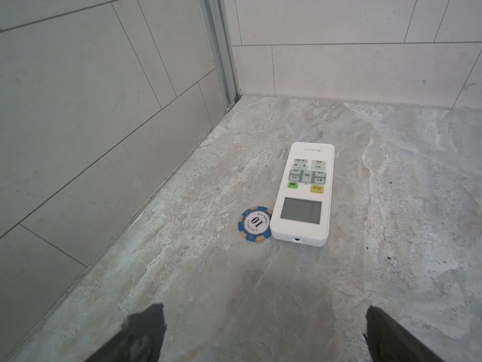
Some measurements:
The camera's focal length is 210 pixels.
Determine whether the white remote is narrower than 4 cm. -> No.
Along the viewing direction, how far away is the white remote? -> It's about 21.9 cm away.
